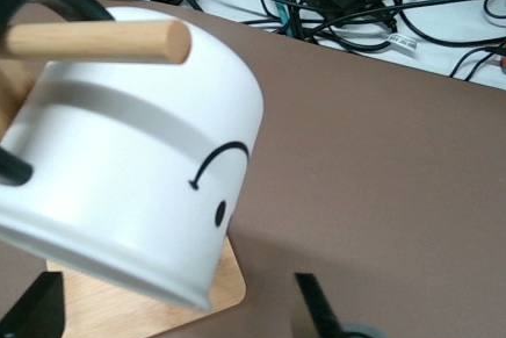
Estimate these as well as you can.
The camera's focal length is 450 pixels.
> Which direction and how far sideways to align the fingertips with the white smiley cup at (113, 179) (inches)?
0.7 in to the left.
